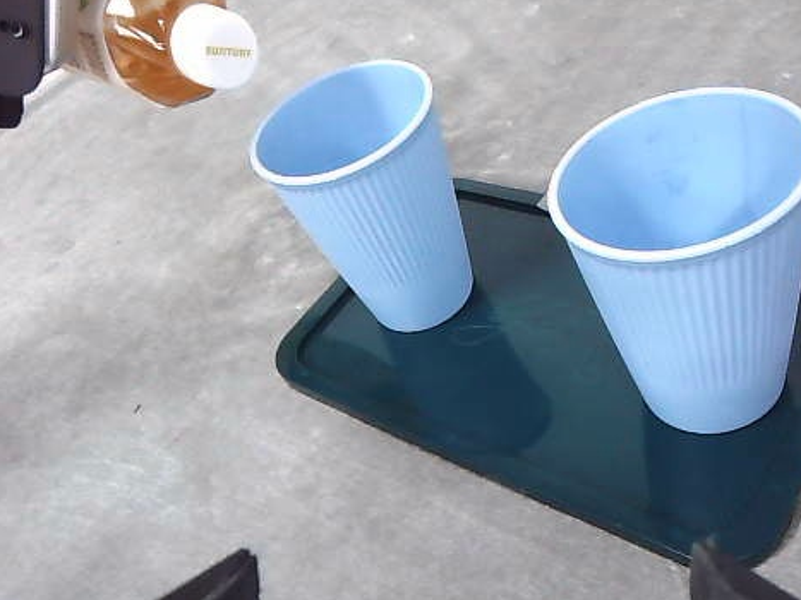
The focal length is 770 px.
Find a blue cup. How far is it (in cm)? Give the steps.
Position in the image: (683, 199)
Opposite edges: (649, 404), (697, 89)
Span in pixels = √((697 - 649)² + (404 - 89)²) = 319 px
True span ≈ 11.5 cm
Depth = focal length × true span / span in pixels = 770 × 11.5 / 319 = 27.8 cm
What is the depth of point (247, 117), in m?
0.604
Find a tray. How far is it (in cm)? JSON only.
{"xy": [518, 390], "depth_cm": 34.8}
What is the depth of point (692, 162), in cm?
27.6
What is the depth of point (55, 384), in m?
0.466
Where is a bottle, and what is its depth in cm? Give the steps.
Position in the image: (163, 38)
Opposite edges: (74, 42), (254, 42)
Span in pixels = 254 - 74 = 180 px
True span ≈ 6.5 cm
Depth = focal length × true span / span in pixels = 770 × 6.5 / 180 = 27.8 cm
